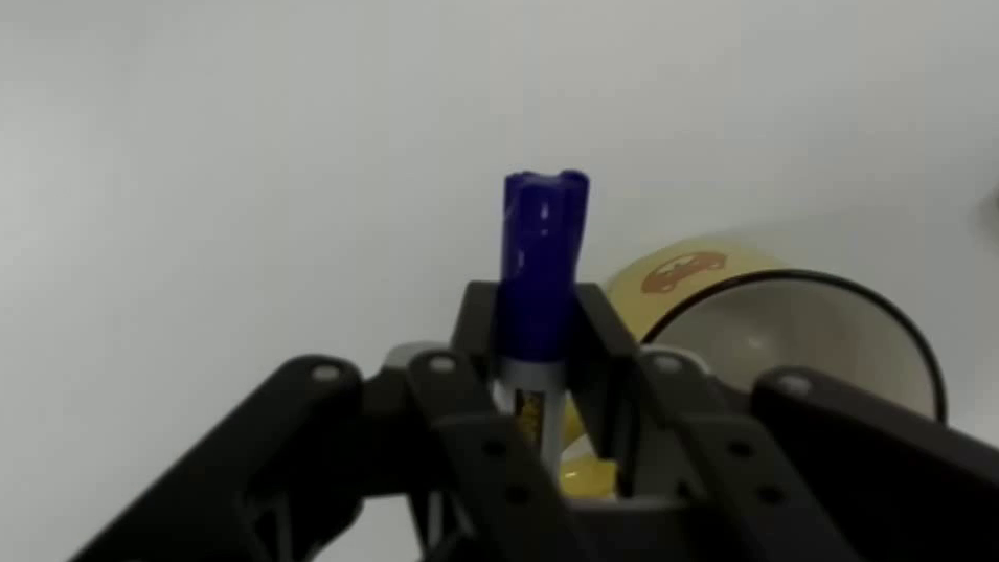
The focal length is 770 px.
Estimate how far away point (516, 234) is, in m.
0.154
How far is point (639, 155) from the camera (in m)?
0.304
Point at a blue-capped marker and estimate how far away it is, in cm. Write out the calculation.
Pixel: (544, 199)
Edges: (497, 316), (570, 321)
Size in pixels = √((570 - 497)² + (321 - 316)²) = 73 px
Physical size ≈ 1.5 cm
Depth = focal length × physical size / size in pixels = 770 × 1.5 / 73 = 15.8 cm
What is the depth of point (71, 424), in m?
0.352
